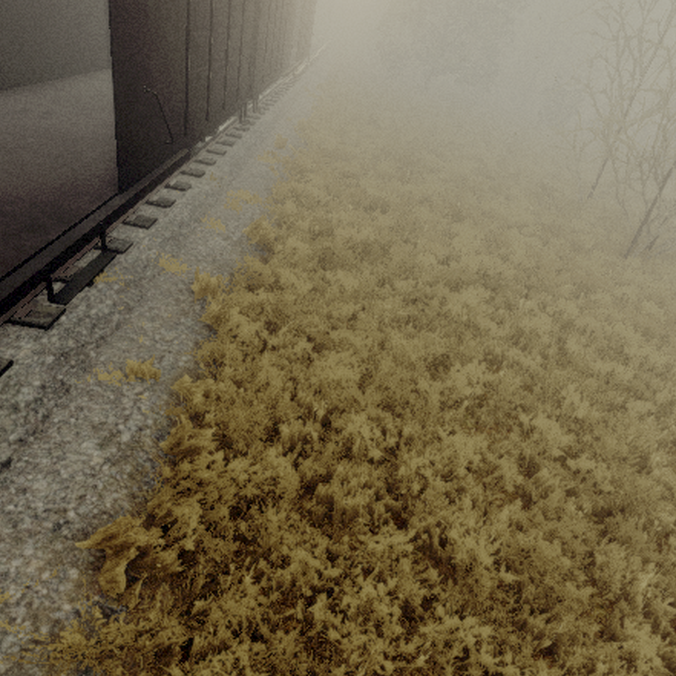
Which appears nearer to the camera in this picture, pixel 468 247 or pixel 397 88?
pixel 468 247

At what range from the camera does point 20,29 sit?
871cm

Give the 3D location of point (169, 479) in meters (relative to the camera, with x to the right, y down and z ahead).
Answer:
(-1.59, 1.33, 4.61)

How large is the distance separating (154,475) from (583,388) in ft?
19.1

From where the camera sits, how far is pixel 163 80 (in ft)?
21.2

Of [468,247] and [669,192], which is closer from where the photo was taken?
[468,247]

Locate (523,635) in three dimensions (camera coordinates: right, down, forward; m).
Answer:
(1.60, 2.56, 4.14)

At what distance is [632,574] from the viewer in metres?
4.62

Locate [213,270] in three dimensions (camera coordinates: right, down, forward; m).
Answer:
(-1.93, -1.04, 7.69)

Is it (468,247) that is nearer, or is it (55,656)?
(55,656)

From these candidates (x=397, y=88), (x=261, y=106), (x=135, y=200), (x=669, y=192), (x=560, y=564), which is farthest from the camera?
(x=397, y=88)

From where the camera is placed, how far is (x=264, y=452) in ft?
16.2

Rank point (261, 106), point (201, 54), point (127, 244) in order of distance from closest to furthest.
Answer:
point (127, 244) < point (201, 54) < point (261, 106)

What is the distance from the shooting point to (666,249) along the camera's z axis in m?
13.4

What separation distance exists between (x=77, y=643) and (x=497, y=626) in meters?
3.07

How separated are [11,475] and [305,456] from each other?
2773 mm

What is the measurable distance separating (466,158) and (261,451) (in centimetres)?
1680

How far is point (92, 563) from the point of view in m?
3.67

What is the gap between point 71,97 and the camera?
9.06 m

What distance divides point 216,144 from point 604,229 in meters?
11.9

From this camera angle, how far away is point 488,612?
13.8 ft

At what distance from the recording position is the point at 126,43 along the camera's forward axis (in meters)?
5.23
